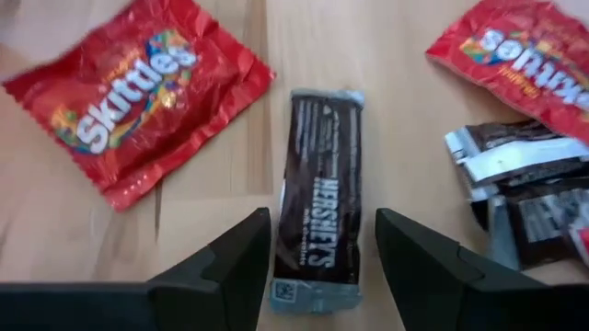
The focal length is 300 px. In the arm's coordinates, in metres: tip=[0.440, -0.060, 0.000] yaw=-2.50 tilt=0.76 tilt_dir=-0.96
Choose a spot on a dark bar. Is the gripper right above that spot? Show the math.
Dark bar: pixel (321, 211)
Going straight down, the gripper lands at: (324, 220)
Error right in the picture ~ -0.002 m
Error up in the picture ~ 0.001 m
Picture right, in the arm's axes = (cos(yaw), sin(yaw)) = (cos(-2.50), sin(-2.50)) = (-0.801, -0.598)
Picture up, in the arm's axes = (-sin(yaw), cos(yaw)) = (0.598, -0.801)
Move = error right * picture right + error up * picture up = -0.002 * (-0.801, -0.598) + 0.001 * (0.598, -0.801) = (0.002, 0.000) m
Goal = tip + move = (0.440, -0.060) + (0.002, 0.000) = (0.442, -0.060) m
Length of the move = sqrt(0.002**2 + 0.000**2) = 0.002 m
Lined up (within 0.02 m)? 0.002 < 0.02, so yes
